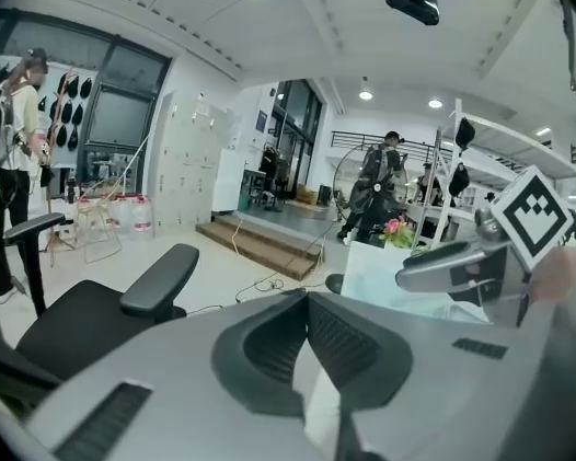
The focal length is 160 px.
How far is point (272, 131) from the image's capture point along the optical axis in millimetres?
4193

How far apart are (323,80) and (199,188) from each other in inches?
231.06

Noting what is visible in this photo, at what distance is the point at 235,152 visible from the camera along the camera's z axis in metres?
2.524

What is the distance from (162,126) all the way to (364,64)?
8.796 feet

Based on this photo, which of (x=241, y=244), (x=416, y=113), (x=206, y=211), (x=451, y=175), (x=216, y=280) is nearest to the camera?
(x=451, y=175)

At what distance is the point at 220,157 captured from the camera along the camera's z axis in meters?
2.333

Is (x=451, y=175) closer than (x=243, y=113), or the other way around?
(x=451, y=175)

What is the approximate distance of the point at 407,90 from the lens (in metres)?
3.711

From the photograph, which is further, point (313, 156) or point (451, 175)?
point (313, 156)

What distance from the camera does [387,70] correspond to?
129.4 centimetres

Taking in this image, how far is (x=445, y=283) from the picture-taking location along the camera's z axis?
0.409 ft

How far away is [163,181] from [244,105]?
2198 mm

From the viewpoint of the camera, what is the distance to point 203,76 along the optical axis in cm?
182.3

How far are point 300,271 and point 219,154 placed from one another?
2056mm

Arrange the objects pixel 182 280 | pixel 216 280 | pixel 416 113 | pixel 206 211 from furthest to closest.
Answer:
pixel 416 113
pixel 206 211
pixel 216 280
pixel 182 280

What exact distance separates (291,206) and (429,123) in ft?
21.436

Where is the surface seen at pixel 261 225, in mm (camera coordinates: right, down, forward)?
(-425, -84, 2611)

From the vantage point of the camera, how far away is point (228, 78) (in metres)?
2.170

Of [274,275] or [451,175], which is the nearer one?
[451,175]

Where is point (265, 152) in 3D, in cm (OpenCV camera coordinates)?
(-57.6, -189.0, 377.0)

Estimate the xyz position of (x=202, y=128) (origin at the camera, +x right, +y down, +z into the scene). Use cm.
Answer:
(-120.7, -135.4, 189.8)

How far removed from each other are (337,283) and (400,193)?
1093mm

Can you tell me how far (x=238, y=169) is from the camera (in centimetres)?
268.8
